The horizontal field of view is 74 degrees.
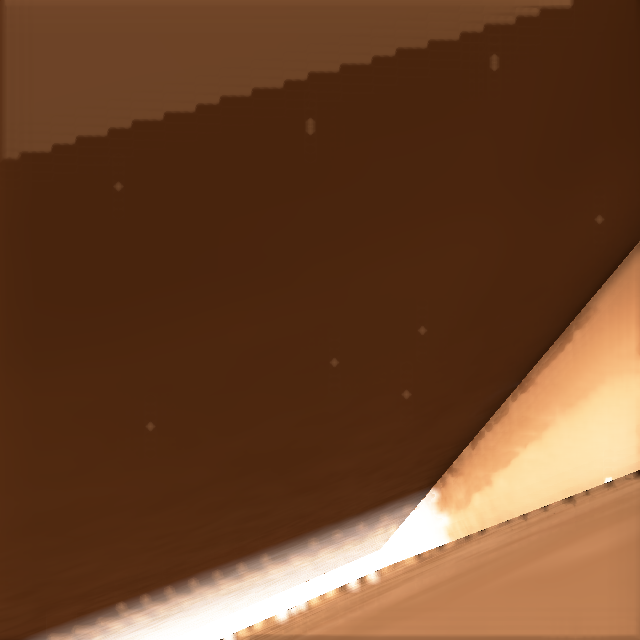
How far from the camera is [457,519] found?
1.985 ft

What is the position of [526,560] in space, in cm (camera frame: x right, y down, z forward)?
(3.1, 3.6, 6.4)

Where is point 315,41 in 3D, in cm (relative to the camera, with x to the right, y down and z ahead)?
(-0.1, -4.7, 7.1)

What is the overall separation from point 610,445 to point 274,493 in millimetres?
228

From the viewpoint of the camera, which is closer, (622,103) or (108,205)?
(108,205)

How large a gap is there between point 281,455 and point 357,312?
13.9 centimetres

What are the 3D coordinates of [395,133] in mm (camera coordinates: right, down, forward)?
(16, -41, 92)

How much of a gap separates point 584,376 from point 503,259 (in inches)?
5.49

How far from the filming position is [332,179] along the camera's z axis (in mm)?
96

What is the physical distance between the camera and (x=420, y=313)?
0.165m

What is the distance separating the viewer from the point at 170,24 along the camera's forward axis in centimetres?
6.2

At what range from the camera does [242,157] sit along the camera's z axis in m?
0.083

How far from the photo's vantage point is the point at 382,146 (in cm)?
9.3

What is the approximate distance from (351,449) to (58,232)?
254 millimetres

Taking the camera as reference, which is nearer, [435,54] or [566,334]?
[435,54]

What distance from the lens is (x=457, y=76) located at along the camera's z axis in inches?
3.37

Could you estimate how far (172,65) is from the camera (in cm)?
6.6

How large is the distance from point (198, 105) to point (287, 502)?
0.358 metres

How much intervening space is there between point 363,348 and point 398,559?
160.2cm

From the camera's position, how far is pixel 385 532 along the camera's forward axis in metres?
1.195

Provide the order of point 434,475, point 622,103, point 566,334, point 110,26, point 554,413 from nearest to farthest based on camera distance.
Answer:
point 110,26, point 622,103, point 566,334, point 554,413, point 434,475

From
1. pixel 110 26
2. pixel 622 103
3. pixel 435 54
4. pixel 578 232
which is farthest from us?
pixel 578 232

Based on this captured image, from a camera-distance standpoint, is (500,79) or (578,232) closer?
(500,79)
